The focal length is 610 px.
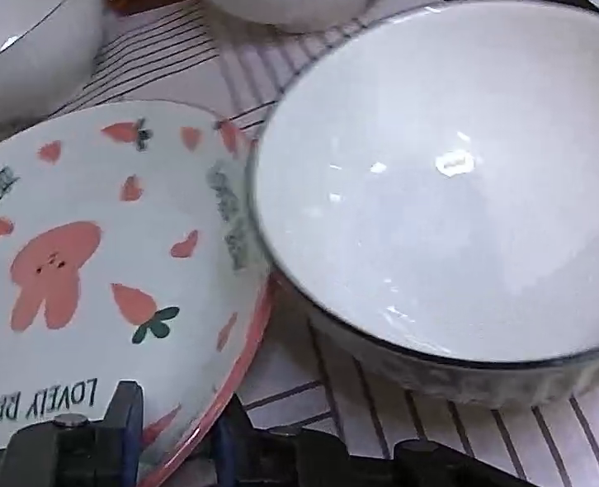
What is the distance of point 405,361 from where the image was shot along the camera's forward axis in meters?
0.107

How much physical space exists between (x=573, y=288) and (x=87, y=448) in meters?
0.128

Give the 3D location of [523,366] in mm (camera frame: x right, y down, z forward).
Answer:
(38, 20, 97)

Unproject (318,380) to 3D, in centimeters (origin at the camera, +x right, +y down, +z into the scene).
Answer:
(0.6, 3.8, 17.1)

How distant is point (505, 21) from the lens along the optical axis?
16.3 cm

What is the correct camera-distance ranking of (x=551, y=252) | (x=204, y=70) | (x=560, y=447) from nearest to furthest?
(x=560, y=447) < (x=551, y=252) < (x=204, y=70)

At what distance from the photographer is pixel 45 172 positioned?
0.244m

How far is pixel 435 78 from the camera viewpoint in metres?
0.172

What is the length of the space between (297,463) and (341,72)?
11.1 cm

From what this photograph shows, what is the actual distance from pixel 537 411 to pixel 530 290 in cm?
3.2

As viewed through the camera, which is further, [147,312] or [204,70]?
[204,70]

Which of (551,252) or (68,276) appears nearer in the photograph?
(551,252)

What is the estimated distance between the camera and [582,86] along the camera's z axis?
0.160 meters

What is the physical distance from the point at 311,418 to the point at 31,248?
137mm

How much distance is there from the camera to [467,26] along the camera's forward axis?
16.6 centimetres

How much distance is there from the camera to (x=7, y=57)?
0.862 ft

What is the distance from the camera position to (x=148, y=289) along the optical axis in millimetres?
188

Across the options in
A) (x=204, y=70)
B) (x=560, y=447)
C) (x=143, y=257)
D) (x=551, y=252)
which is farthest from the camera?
(x=204, y=70)

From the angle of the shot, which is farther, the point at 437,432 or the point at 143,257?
the point at 143,257

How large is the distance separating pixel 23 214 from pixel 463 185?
6.94 inches

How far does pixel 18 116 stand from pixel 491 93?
24.7cm

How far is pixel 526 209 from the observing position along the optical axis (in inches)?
6.95

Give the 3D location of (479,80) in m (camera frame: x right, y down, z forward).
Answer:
(0.055, -0.048, 0.172)
